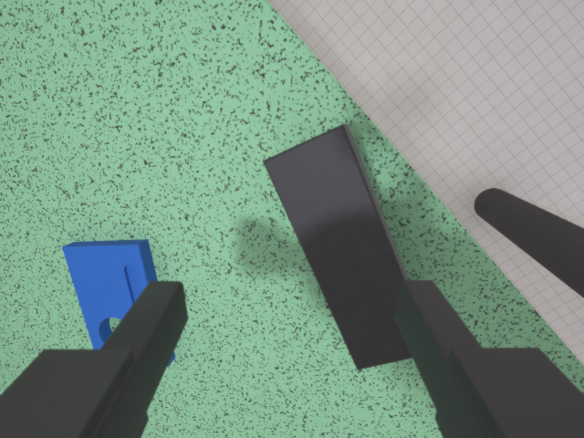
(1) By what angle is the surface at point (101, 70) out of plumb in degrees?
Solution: 90 degrees
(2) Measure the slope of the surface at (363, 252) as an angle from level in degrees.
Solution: 0 degrees
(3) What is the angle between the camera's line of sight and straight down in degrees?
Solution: 20 degrees
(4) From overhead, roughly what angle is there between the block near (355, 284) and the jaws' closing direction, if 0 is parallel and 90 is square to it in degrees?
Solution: 66 degrees
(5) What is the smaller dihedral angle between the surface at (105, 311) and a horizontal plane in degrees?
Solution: 0 degrees
